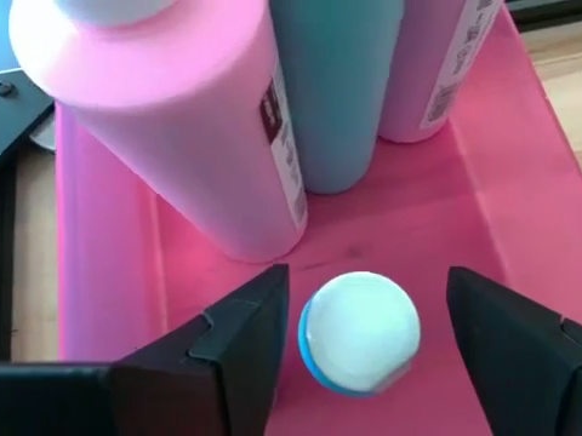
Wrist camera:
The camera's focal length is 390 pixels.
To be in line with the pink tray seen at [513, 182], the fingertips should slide 7.3 centimetres right.
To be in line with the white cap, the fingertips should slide 0.4 centimetres left.
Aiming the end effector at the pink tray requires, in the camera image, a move up.
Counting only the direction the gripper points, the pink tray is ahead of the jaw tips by 8.0 centimetres.
